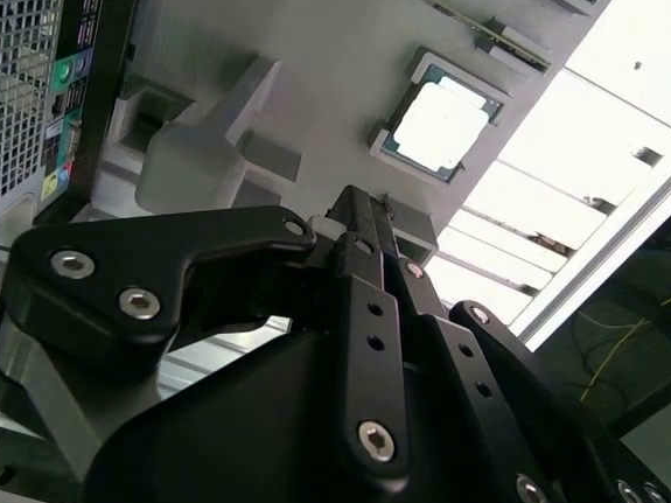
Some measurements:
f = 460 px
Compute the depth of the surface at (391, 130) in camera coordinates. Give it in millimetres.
263 mm.

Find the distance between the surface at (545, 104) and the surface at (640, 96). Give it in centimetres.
5.5 cm.

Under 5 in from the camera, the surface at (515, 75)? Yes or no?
No.

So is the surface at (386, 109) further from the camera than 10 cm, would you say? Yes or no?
Yes.

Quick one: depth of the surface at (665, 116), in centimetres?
27.5 cm.

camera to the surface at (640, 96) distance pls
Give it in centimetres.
26.9 cm.

